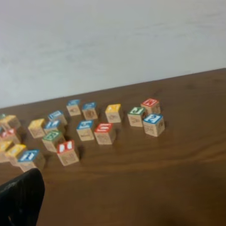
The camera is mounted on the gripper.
Query: Edge to edge, how wide is the cubes at (85, 128)? Roughly is fine.
Result: 3 cm
Query: Say the depth of the cubes at (85, 128). Roughly is fine.
Result: 40 cm
